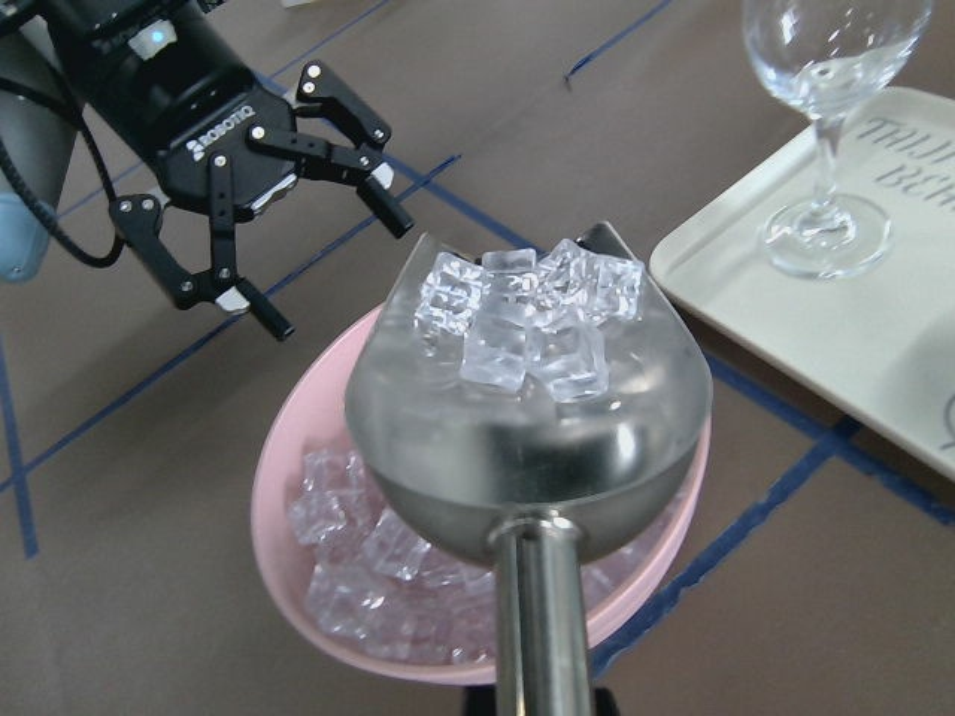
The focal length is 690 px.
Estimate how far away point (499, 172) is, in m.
0.579
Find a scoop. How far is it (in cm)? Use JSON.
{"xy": [525, 484], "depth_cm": 15.7}
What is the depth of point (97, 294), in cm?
67.4
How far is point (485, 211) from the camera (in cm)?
55.1
